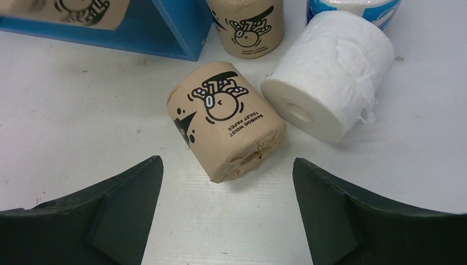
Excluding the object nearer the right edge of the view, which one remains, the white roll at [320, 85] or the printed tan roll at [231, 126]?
the printed tan roll
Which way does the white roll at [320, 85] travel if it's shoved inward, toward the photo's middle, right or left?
left
